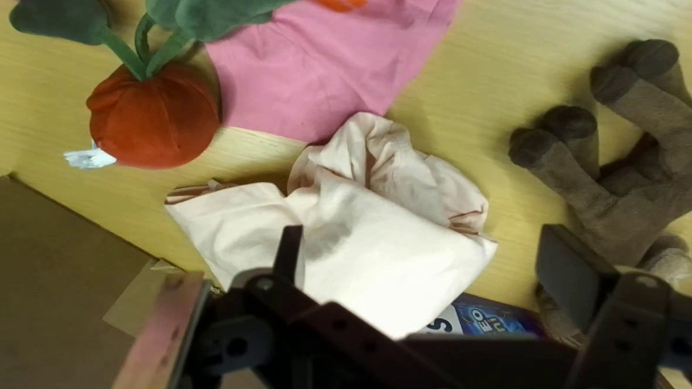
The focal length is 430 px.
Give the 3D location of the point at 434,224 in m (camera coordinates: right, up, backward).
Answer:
(0.063, -0.021, -0.305)

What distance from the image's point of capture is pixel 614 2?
290mm

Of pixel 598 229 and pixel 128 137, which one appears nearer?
pixel 128 137

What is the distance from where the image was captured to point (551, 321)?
0.360 m

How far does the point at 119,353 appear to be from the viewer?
300 mm

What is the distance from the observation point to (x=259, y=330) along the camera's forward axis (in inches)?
4.13

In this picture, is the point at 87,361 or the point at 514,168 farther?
the point at 514,168

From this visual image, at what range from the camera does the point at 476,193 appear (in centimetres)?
34.4

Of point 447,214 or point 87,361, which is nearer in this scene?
point 87,361

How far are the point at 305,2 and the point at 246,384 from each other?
0.287m

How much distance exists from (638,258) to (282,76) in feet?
0.956

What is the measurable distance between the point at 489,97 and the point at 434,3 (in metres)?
0.081

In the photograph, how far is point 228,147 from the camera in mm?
342

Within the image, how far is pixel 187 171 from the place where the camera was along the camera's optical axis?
0.352 meters

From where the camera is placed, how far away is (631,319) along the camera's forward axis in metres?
0.088

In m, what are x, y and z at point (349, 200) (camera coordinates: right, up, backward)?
(0.003, -0.004, -0.297)

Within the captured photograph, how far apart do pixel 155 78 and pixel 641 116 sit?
315mm

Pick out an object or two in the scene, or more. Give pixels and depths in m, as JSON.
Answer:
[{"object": "brown plush", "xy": [622, 219], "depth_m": 0.301}]
